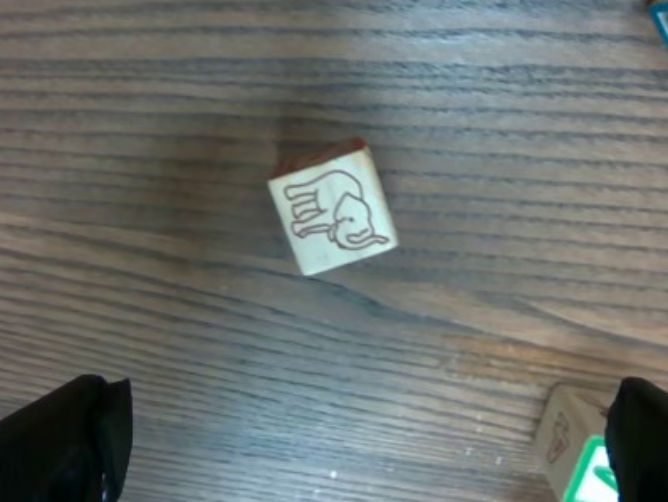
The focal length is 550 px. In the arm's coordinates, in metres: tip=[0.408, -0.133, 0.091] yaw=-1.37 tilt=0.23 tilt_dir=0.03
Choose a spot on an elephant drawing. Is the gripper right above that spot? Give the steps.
Elephant drawing: pixel (331, 209)
Where the gripper would land: (336, 251)
Error right in the image ≈ -0.002 m
Error up in the image ≈ 0.022 m
Image right, in the arm's axes = (cos(yaw), sin(yaw)) = (cos(-1.37), sin(-1.37)) = (0.199, -0.980)
Image up, in the arm's axes = (-sin(yaw), cos(yaw)) = (0.980, 0.199)
Move = error right · image right + error up · image up = -0.002 · (0.199, -0.980) + 0.022 · (0.980, 0.199) = (0.021, 0.006) m
Goal = tip + move = (0.408, -0.133) + (0.021, 0.006) = (0.429, -0.127) m
Distance to move = √(0.021² + 0.006²) = 0.022 m
Lined up (within 0.02 m)? 0.022 ≥ 0.02, so no
